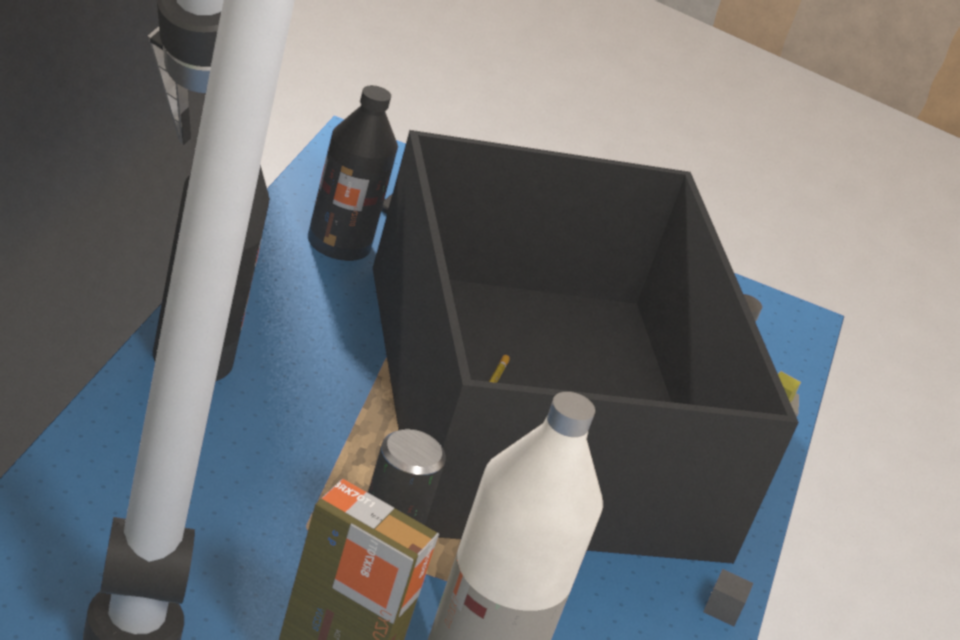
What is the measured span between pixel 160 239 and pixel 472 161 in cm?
45.2

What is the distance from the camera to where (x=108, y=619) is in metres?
1.344

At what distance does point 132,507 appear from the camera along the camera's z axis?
1.286 m

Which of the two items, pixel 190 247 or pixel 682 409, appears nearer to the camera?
pixel 190 247

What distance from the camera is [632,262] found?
6.247 feet

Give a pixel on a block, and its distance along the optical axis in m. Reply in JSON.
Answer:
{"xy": [728, 597], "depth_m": 1.554}

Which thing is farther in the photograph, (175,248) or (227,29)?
(175,248)

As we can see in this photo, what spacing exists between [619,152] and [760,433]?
2.220 m

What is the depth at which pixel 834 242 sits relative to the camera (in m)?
3.639

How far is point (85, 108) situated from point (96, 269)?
9.99 inches

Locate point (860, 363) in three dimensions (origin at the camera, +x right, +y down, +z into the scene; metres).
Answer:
(0.699, 0.080, 3.297)

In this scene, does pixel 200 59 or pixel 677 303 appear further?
pixel 677 303

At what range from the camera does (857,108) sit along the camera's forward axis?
4182mm

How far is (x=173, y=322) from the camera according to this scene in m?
1.202

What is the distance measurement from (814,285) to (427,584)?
2108mm

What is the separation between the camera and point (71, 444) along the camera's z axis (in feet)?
5.051

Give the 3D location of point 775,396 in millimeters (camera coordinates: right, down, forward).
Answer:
(259, 67, 1572)

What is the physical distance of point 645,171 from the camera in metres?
1.836
